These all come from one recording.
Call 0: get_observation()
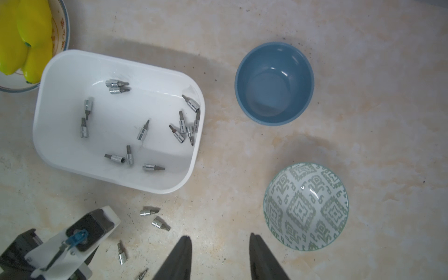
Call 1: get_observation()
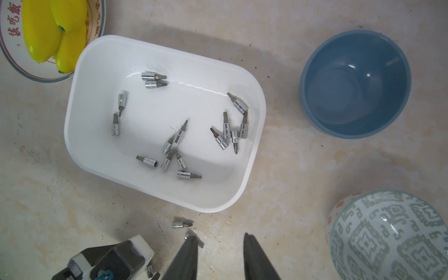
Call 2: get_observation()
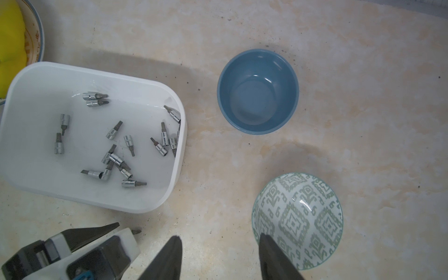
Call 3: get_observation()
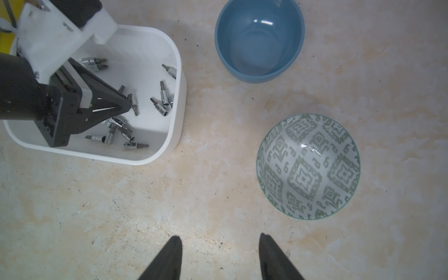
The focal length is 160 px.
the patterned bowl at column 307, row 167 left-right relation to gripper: right
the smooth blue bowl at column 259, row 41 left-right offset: 5.8 cm right
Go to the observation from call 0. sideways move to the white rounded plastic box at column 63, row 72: 24.1 cm left
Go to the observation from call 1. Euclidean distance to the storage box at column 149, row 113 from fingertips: 22.5 cm
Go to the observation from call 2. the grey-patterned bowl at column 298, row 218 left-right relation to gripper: right
